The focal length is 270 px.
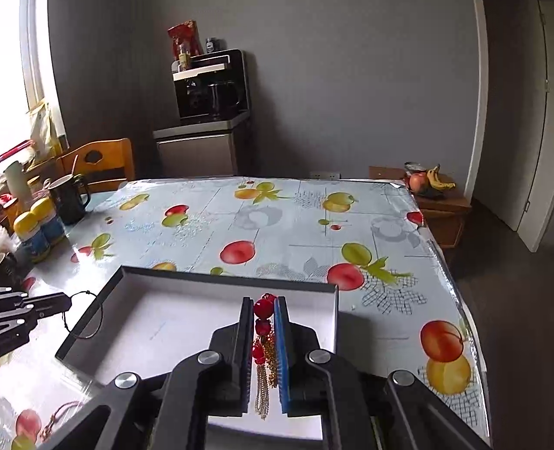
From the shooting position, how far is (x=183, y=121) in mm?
1253

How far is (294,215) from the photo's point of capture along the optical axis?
490 millimetres

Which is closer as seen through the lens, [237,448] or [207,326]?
[237,448]

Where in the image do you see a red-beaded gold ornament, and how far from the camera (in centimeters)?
[263, 339], 12.3 centimeters

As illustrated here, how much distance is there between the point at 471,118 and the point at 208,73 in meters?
1.421

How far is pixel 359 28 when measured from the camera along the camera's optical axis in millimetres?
1002

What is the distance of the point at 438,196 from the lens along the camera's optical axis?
106.1cm

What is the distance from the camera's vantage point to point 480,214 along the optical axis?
182.2cm

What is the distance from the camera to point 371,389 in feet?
0.213

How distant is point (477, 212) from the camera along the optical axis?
185.0 centimetres

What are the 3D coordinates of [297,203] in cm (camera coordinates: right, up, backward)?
(4.0, 4.3, -53.0)

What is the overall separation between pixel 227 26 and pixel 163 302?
4.547 feet

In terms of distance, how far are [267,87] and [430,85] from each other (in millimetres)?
861

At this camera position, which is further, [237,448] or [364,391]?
[237,448]

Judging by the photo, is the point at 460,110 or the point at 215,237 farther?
the point at 460,110

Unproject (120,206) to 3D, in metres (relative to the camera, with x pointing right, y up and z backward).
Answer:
(-0.395, 0.052, -0.593)

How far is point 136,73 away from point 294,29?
0.966 m

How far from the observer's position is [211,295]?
31.9 cm
